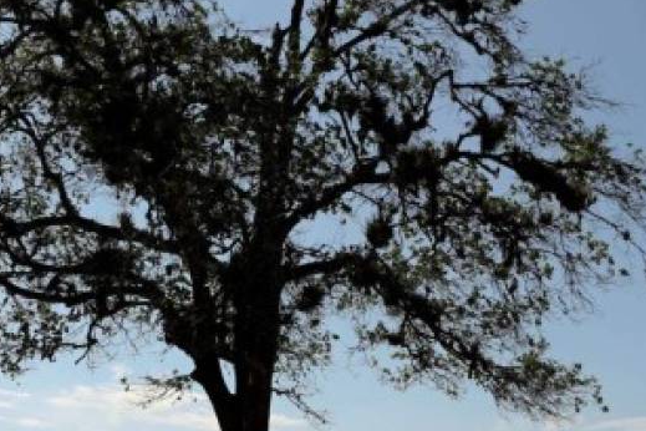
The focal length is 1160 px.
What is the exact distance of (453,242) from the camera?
19.1m

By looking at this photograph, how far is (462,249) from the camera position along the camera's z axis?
1913 cm

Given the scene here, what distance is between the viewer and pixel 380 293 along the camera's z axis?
18389mm

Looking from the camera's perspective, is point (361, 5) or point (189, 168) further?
point (361, 5)

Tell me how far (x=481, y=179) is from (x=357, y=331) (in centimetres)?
347

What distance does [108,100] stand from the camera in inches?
645

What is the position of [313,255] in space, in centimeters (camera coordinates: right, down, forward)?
(-16, 64, 1831)

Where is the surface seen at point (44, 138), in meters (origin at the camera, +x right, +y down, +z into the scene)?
(-4.36, -1.20, 18.07)

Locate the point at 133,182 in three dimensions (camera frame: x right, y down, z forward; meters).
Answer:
(-2.73, -0.48, 16.72)

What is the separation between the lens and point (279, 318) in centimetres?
1796

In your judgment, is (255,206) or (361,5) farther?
(361,5)

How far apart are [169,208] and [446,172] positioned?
510cm

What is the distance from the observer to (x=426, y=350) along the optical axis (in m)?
19.9

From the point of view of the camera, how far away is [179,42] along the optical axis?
1693cm

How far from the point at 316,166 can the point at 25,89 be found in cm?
459

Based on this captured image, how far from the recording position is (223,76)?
16.8m

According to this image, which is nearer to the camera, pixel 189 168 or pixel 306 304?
pixel 189 168

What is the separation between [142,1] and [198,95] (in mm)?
2144

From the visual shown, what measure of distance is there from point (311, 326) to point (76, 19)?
660 centimetres

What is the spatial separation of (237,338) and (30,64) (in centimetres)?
542

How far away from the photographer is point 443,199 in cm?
1912
